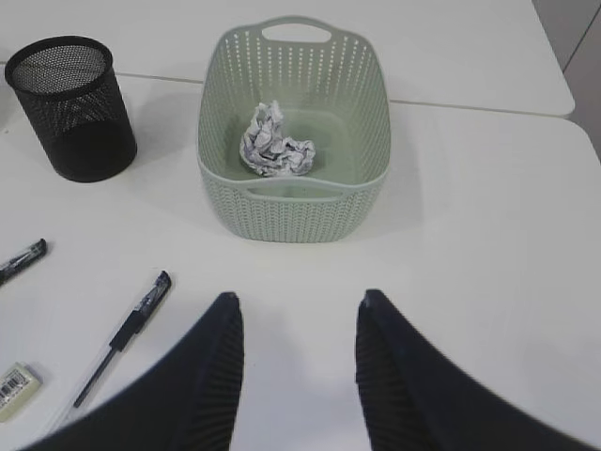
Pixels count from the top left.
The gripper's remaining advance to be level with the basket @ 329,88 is sixteen inches.
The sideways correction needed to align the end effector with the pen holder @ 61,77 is eight inches left.
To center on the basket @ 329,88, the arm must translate right.
